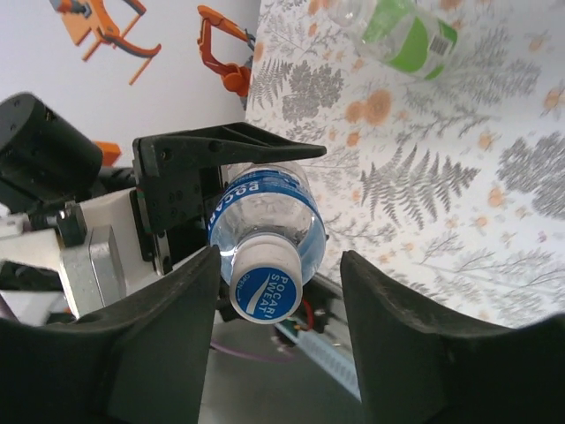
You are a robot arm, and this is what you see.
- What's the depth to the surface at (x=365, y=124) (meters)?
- 0.479 m.
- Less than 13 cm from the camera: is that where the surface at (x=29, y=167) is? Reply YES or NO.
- NO.
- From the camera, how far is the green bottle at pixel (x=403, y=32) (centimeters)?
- 31.3 cm.
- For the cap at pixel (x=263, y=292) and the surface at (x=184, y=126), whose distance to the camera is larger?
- The surface at (x=184, y=126).
